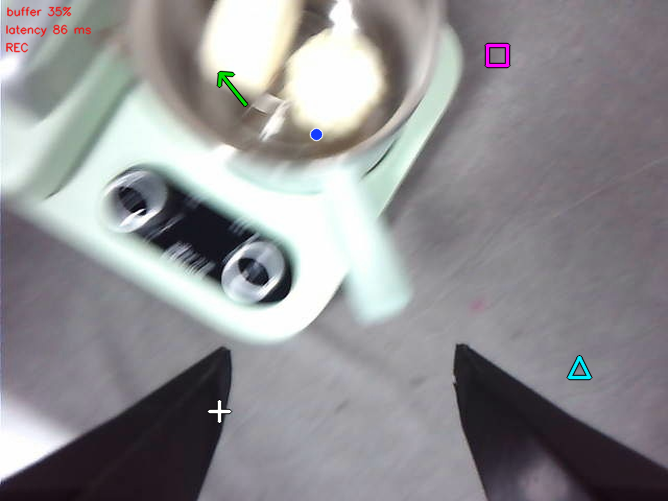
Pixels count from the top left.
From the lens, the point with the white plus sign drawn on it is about 11 centimeters away.
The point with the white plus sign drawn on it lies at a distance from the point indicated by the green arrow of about 20 centimeters.
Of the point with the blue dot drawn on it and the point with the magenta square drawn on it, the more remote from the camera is the point with the magenta square drawn on it.
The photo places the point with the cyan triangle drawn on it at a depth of 37 centimeters.
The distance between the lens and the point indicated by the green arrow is 26 centimeters.
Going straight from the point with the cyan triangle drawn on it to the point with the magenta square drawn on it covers 26 centimeters.
